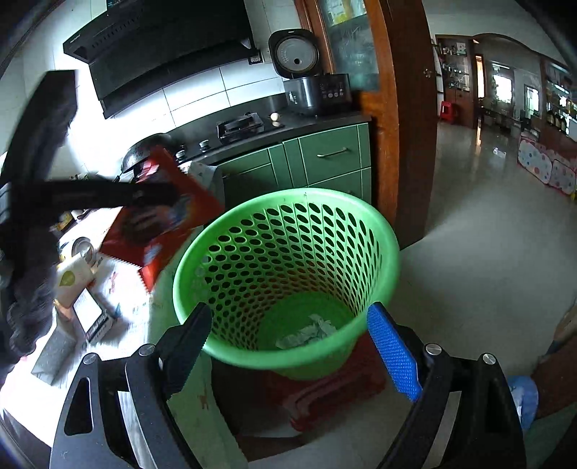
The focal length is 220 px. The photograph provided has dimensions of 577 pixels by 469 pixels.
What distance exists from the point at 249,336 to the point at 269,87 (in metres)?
1.235

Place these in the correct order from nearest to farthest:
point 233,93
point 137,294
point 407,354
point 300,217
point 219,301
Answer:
point 407,354
point 137,294
point 219,301
point 300,217
point 233,93

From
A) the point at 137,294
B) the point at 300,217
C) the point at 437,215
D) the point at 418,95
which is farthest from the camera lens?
the point at 437,215

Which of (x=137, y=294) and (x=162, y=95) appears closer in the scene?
(x=137, y=294)

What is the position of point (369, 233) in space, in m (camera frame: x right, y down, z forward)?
(0.105, -0.016, 0.273)

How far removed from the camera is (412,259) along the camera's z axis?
110.2cm

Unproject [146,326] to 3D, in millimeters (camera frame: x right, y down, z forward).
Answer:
(-144, 83, 183)

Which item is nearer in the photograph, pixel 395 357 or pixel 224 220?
pixel 395 357

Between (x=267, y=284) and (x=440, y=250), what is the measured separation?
1.158 meters

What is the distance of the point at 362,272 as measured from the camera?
0.321m

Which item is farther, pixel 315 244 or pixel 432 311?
pixel 432 311

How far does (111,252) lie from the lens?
13.9 cm

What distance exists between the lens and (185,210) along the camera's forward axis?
0.170 meters

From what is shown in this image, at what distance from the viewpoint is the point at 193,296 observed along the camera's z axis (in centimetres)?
25.0

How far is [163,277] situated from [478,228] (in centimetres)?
174.0

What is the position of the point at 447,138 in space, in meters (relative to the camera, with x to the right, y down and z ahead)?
(2.407, -1.619, 2.413)

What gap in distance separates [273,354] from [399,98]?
896 millimetres

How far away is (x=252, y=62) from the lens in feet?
2.944

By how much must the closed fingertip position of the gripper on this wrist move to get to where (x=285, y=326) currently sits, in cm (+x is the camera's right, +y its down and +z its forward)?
(-0.5, 12.2, 28.6)

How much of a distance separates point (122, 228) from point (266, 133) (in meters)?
0.727

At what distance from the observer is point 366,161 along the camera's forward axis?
0.896 meters

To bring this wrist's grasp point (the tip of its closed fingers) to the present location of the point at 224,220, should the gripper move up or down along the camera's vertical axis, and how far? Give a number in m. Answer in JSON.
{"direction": "up", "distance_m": 0.075}

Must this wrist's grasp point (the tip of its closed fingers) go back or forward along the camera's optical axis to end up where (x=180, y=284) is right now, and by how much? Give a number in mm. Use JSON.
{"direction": "forward", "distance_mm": 113}

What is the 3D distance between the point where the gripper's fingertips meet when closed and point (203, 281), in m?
0.202

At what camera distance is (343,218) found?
1.040ft

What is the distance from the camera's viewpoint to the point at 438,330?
30.57 inches

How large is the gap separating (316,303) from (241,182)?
1.778ft
